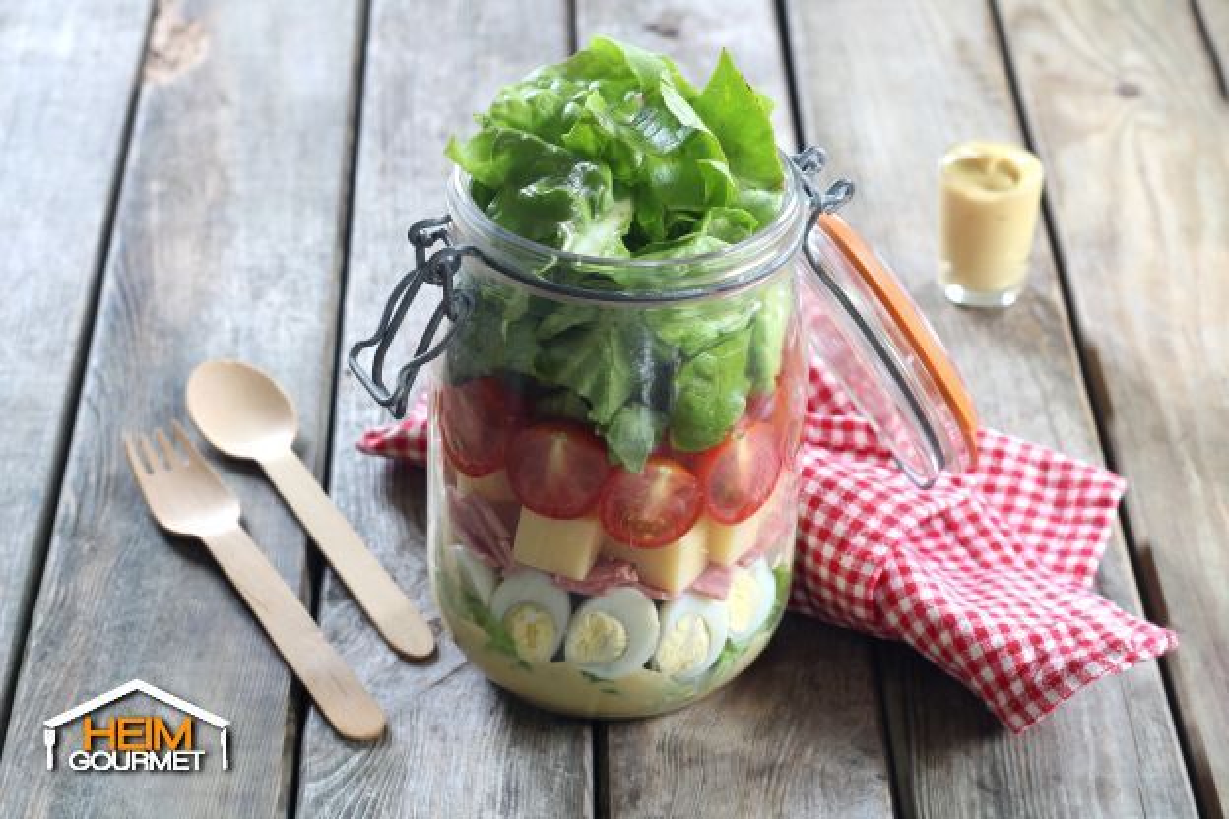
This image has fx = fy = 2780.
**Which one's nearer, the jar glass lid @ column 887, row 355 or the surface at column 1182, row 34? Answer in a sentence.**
Between the surface at column 1182, row 34 and the jar glass lid @ column 887, row 355, the nearer to the camera turns out to be the jar glass lid @ column 887, row 355.

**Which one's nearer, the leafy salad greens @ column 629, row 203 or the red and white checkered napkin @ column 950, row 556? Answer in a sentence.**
Between the red and white checkered napkin @ column 950, row 556 and the leafy salad greens @ column 629, row 203, the nearer to the camera turns out to be the leafy salad greens.

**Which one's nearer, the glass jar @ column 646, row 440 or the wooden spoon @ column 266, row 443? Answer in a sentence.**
Between the wooden spoon @ column 266, row 443 and the glass jar @ column 646, row 440, the nearer to the camera turns out to be the glass jar.

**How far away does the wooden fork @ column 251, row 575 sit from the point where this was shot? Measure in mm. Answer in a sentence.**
Along the camera's viewing axis, the wooden fork @ column 251, row 575 is 836 mm out.

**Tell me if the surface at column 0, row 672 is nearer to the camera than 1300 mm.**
Yes

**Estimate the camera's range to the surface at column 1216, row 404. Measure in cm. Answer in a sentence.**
The estimated depth of the surface at column 1216, row 404 from the camera is 92.9 cm.

